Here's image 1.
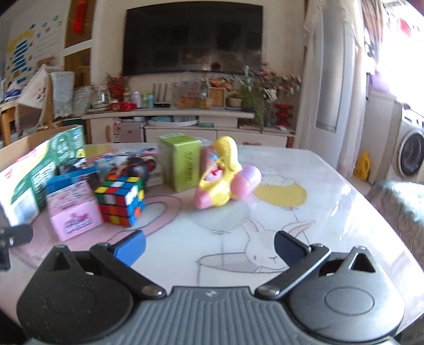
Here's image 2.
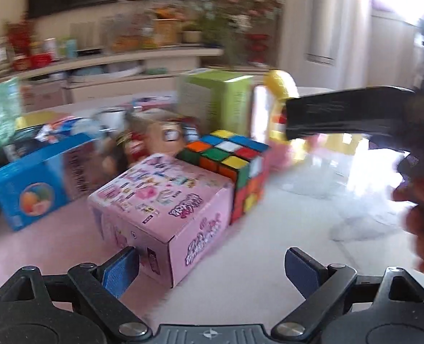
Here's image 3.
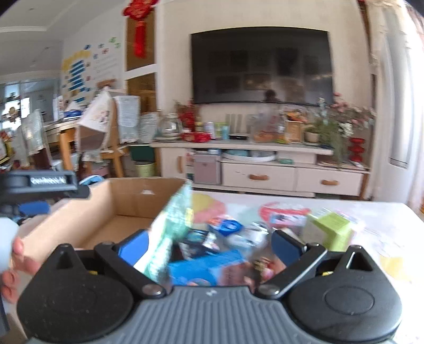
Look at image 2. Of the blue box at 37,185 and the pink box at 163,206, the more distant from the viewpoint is the blue box.
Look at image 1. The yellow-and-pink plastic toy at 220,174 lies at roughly 32.3 centimeters from the camera.
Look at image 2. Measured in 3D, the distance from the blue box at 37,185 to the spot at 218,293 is 17.4 centimeters.
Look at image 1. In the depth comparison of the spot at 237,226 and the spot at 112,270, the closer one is the spot at 112,270.
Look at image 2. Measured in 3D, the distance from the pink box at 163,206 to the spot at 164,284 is 5.1 centimeters.
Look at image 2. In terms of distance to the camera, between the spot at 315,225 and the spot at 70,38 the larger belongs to the spot at 70,38.
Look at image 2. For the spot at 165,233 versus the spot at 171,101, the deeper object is the spot at 171,101.
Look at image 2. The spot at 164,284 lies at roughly 16.0 centimeters from the camera.
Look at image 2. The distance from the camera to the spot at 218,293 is 16.0 centimeters.
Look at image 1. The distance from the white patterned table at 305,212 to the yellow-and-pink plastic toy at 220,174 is 15.8 centimeters.
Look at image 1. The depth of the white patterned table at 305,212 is 30.3 centimeters.
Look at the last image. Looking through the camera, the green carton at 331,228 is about 25.0 centimeters away.
